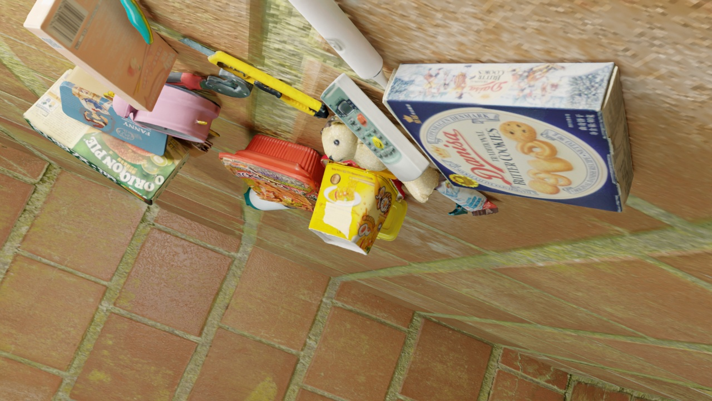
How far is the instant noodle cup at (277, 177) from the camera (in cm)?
83.0
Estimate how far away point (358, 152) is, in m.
0.582
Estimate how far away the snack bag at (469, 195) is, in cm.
68.7
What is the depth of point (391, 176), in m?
0.690
